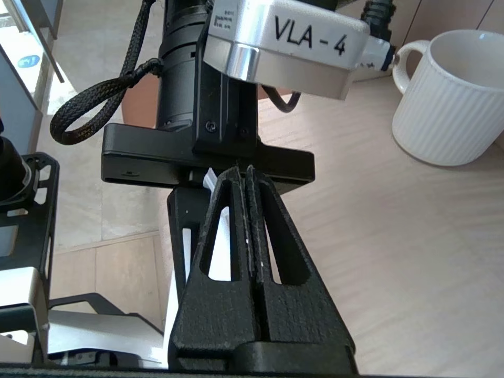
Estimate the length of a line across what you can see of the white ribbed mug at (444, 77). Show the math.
Real span ≈ 12.2 cm
Opposite edges: (406, 44), (503, 130)
Span in pixels = sqrt((503 - 406)^2 + (130 - 44)^2) = 130 px
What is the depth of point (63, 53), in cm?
204.5
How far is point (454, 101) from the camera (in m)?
0.286
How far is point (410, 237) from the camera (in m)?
0.297
